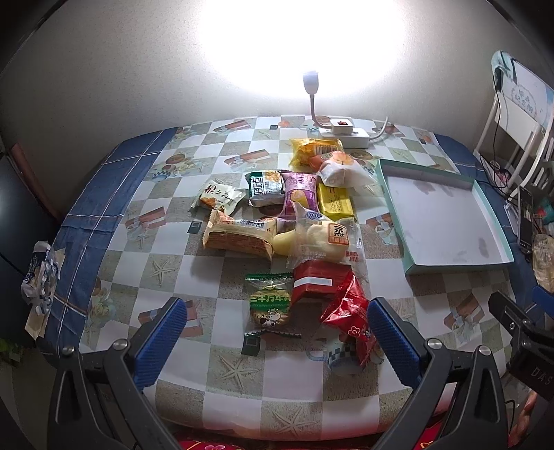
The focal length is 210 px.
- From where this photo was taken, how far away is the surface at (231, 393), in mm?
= 188
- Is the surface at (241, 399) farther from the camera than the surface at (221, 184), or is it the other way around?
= surface at (221, 184)
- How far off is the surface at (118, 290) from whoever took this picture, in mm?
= 261
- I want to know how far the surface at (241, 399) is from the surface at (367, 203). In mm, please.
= 339
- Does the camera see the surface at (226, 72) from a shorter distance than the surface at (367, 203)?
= No.
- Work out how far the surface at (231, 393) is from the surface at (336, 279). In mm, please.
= 181
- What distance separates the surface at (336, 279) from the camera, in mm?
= 234
